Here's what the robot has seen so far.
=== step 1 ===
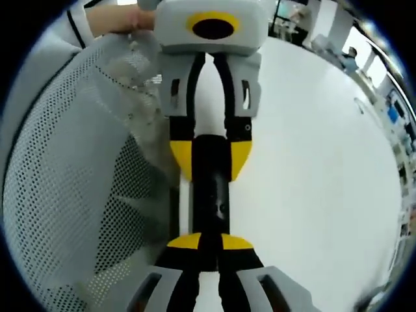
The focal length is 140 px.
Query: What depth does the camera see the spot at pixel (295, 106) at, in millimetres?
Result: 203 mm
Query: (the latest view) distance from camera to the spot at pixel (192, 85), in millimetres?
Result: 109 mm
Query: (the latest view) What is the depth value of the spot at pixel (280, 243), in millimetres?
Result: 130 mm
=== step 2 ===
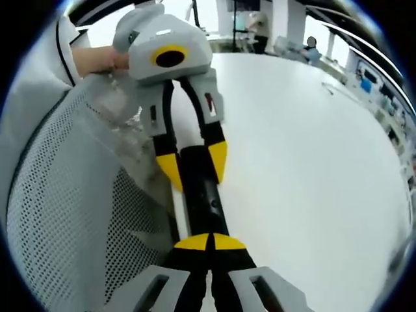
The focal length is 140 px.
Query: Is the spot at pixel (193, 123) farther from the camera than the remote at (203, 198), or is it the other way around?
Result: The spot at pixel (193, 123)
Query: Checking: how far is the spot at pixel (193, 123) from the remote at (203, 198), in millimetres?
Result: 140 mm
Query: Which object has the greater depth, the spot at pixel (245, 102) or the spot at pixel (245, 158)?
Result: The spot at pixel (245, 102)
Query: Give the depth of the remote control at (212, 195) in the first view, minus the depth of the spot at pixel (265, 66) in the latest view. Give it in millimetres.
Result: -281 mm
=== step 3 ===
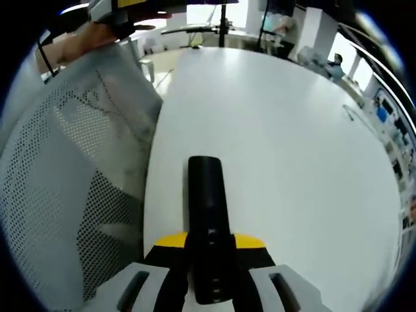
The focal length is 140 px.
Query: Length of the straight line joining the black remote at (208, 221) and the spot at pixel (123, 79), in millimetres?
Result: 220 mm
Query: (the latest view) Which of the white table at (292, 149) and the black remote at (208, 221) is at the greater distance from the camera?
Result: The white table
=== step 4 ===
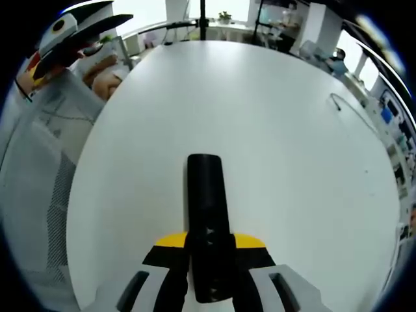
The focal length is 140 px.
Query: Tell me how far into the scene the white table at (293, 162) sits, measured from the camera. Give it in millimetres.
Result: 157 mm
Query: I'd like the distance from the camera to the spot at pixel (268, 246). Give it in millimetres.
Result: 114 mm
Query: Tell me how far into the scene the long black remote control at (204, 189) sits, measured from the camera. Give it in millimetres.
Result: 121 mm
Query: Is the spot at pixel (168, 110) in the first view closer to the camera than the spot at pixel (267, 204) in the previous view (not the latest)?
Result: Yes
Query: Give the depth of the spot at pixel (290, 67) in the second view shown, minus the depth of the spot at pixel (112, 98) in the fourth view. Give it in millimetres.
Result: 233 mm
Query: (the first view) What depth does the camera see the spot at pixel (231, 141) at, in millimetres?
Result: 124 mm
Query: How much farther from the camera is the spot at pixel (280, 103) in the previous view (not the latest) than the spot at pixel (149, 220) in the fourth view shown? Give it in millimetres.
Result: 109 mm
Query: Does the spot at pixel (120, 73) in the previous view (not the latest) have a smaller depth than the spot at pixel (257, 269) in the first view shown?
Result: No
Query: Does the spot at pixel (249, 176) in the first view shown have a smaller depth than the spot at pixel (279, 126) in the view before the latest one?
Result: Yes
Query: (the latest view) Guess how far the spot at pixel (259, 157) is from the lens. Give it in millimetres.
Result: 159 mm
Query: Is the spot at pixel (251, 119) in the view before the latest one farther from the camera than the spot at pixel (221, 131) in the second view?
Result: Yes
